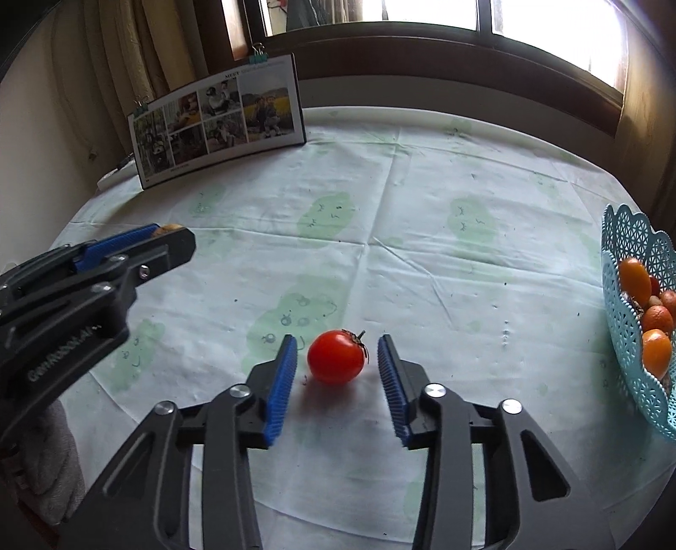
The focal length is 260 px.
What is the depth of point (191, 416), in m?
0.068
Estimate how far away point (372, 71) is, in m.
0.509
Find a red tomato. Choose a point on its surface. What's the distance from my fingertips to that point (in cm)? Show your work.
Where the fingertips would meet: at (337, 349), depth ≈ 12.9 cm
Red tomato: at (336, 354), depth ≈ 11.5 cm
Forward = object depth - fingertip depth = 11.5 - 12.9 = -1.4 cm
Right of the fingertips ≈ 0.0 cm
Down from the fingertips ≈ -0.2 cm
Distance = sqrt(forward^2 + right^2 + down^2) = sqrt((-1.4)^2 + 0.0^2 + (-0.2)^2) = 1.4 cm
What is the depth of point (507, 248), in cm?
16.9
